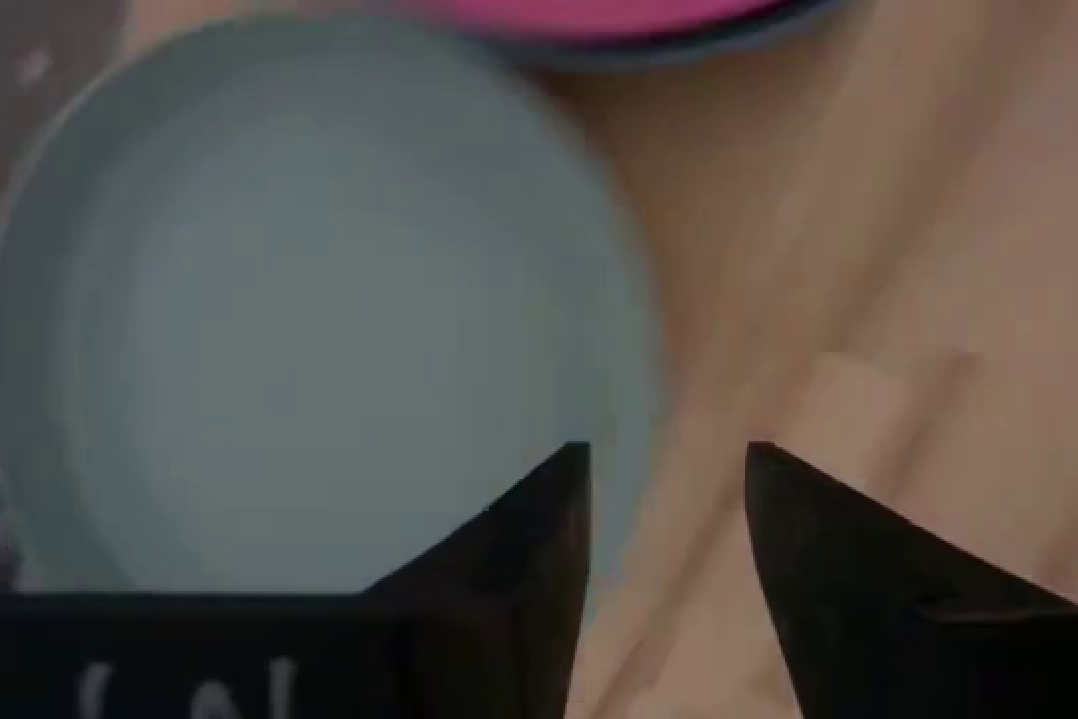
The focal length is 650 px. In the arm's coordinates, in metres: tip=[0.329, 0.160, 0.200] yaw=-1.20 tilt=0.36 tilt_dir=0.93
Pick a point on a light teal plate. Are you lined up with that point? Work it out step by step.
Light teal plate: at (320, 300)
Spot straight below the gripper: (729, 387)
Gap right in the image ≈ -0.207 m
Gap up in the image ≈ 0.043 m
Image right, in the arm's axes = (cos(yaw), sin(yaw)) = (cos(-1.20), sin(-1.20)) = (0.362, -0.932)
Image up, in the arm's axes = (-sin(yaw), cos(yaw)) = (0.932, 0.362)
Move = gap right × image right + gap up × image up = -0.207 × (0.362, -0.932) + 0.043 × (0.932, 0.362) = (-0.035, 0.208) m
Goal = tip + move = (0.329, 0.160) + (-0.035, 0.208) = (0.294, 0.368) m
Length of the move = √((-0.035)² + 0.208²) = 0.211 m
Lined up (within 0.02 m)? 0.211 ≥ 0.02, so no
